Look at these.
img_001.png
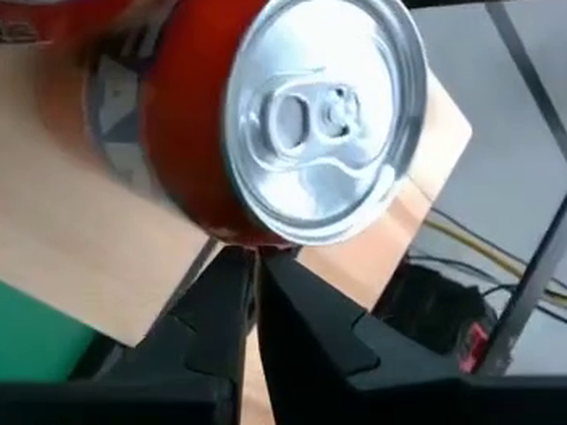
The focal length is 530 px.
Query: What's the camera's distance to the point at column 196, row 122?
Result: approximately 10.0cm
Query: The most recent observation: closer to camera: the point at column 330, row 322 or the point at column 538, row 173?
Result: the point at column 330, row 322
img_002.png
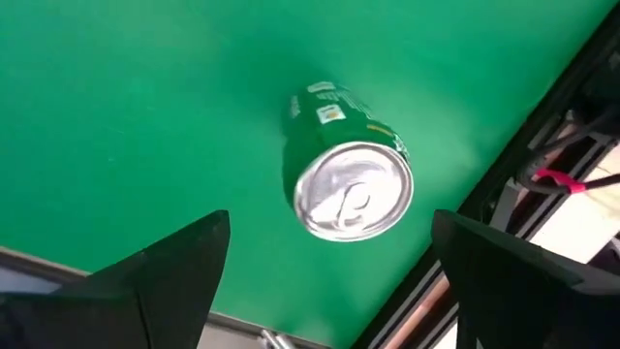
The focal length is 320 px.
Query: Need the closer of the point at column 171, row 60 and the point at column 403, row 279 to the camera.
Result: the point at column 171, row 60
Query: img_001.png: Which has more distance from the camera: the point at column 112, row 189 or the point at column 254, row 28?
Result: the point at column 112, row 189
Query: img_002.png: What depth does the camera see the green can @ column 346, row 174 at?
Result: approximately 14.4cm
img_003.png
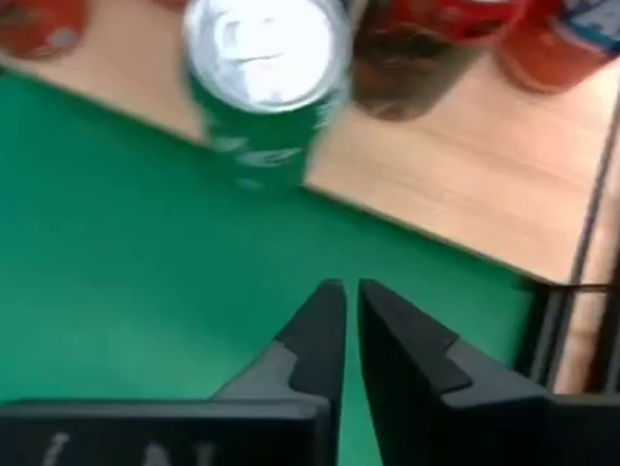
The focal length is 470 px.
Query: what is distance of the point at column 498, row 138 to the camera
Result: approximately 30.1cm
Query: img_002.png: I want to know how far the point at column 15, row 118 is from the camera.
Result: approximately 24.0cm
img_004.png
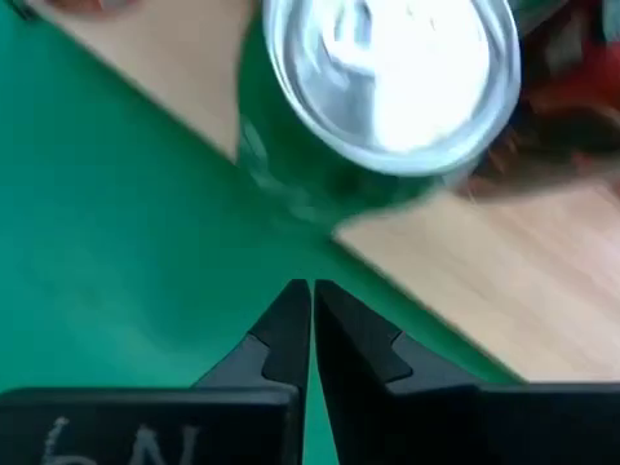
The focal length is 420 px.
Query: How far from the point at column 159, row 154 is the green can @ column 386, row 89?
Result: approximately 18.6cm
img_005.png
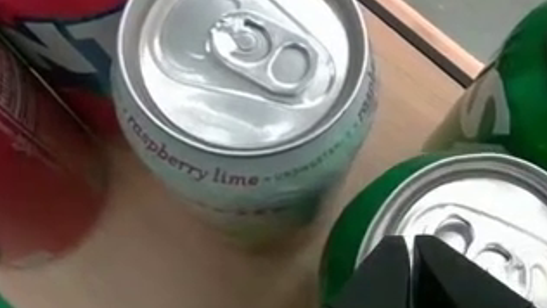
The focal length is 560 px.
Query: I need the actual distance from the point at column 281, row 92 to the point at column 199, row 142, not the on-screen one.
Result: approximately 2.0cm
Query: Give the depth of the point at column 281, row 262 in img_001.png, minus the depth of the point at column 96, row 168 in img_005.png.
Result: -13.1cm
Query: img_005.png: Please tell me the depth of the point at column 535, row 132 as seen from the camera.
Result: approximately 13.0cm
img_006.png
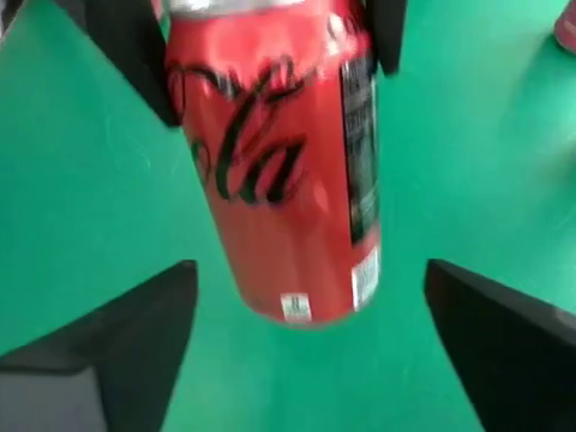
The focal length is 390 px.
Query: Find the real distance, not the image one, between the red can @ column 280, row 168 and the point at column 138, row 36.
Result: approximately 5.2cm
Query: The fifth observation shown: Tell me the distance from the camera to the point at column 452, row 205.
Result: approximately 11.6cm
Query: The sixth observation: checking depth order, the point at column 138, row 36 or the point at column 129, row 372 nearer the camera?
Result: the point at column 129, row 372
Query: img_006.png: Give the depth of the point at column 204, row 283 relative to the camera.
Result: approximately 26.3cm
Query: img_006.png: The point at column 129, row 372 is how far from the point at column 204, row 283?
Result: approximately 19.7cm
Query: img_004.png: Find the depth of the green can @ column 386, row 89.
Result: approximately 8.4cm
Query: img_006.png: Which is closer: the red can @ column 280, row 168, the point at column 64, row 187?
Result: the red can @ column 280, row 168
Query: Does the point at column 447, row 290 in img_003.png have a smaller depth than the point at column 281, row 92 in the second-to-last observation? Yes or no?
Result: no
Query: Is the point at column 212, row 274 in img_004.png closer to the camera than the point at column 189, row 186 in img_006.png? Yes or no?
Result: yes
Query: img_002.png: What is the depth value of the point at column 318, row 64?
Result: approximately 24.1cm
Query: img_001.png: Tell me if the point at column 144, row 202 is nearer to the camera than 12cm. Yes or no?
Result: no
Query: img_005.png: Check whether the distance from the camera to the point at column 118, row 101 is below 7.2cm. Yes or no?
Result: no
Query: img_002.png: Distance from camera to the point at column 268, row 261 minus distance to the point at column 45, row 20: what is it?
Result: approximately 10.2cm
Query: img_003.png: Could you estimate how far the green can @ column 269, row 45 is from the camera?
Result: approximately 16.1cm
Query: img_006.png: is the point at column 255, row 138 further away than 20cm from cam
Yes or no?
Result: no
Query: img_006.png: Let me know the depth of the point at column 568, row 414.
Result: approximately 6.2cm
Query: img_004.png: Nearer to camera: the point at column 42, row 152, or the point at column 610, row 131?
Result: the point at column 610, row 131
